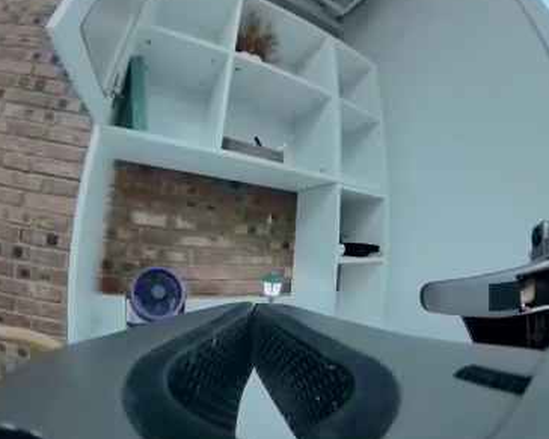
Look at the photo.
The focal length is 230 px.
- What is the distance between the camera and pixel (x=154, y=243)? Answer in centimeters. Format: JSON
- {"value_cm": 71.2}
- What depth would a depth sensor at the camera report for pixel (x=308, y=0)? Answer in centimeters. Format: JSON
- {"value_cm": 115.6}
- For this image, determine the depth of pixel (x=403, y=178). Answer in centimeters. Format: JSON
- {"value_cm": 93.2}
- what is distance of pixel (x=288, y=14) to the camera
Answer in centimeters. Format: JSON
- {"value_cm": 66.4}
